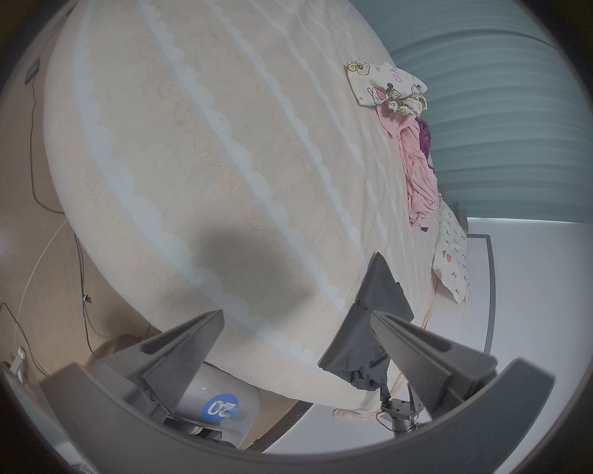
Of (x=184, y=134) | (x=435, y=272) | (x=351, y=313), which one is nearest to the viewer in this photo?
(x=184, y=134)

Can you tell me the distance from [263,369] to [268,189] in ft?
0.568

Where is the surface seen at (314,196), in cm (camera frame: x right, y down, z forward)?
(1.9, -4.2, 16.1)

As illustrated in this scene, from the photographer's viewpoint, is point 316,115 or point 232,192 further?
point 316,115

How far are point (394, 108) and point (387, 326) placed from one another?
1.270 feet

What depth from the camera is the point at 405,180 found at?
0.363 metres

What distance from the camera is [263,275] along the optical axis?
126mm

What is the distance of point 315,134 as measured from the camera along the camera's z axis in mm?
159

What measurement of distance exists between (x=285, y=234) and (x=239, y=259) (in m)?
0.046

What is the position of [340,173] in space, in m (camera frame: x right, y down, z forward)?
(0.055, -0.078, 0.185)

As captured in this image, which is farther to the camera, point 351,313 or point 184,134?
point 351,313

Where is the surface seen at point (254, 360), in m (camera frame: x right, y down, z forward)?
(-0.038, 0.115, 0.124)

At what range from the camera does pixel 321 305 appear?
172 millimetres

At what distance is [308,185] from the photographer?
0.508 ft

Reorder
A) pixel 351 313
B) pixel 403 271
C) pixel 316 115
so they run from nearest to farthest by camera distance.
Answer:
pixel 316 115 → pixel 351 313 → pixel 403 271

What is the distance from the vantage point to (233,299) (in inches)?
4.34

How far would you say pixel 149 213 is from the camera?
75 mm

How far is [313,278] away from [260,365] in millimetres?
105

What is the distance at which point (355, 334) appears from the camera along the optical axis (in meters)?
0.194

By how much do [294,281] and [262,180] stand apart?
0.307 ft

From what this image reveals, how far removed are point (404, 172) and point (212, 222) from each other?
1.527 ft

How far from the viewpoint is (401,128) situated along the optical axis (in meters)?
0.303

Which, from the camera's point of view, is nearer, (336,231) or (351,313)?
(336,231)
